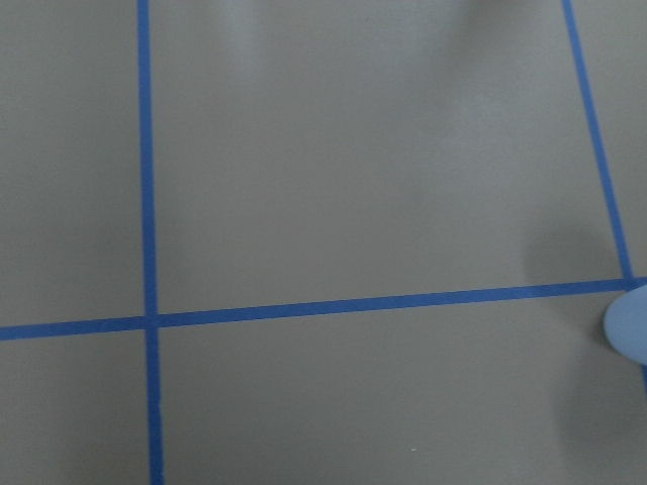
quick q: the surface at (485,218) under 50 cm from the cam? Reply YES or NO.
YES
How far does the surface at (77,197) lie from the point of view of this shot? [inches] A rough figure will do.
15 in
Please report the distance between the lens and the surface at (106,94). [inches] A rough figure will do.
15 in
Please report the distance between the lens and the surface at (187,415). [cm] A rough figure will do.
35 cm
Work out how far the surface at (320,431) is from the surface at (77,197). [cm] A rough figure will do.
27 cm
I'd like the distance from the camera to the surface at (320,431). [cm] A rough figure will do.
36 cm
